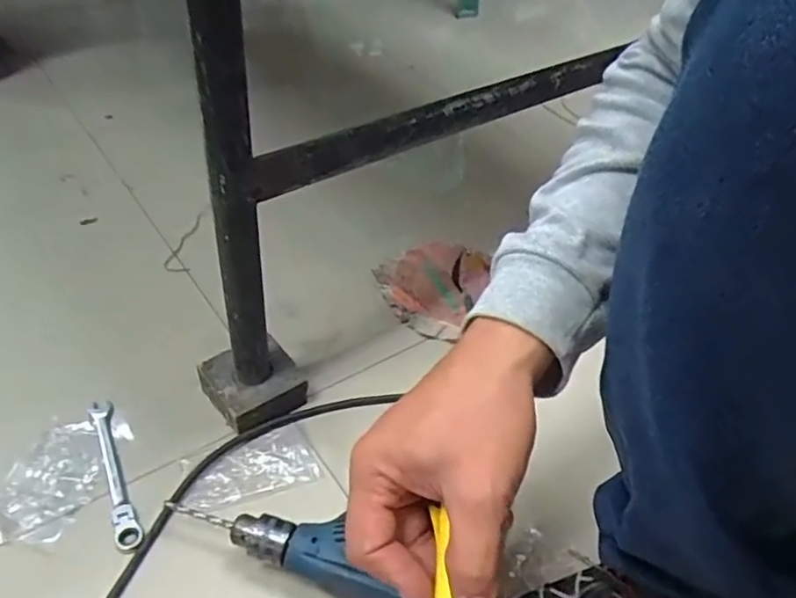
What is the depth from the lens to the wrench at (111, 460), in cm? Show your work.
Edge pixels: (102, 404), (132, 550)
Real size parallel to the image plane: about 12.9 cm
Size in the image = sqrt((132 - 102)^2 + (550 - 404)^2) = 149 px
Focal length: about 630 px
Distance = focal length * real size / size in the image = 630 * 12.9 / 149 = 54.5 cm
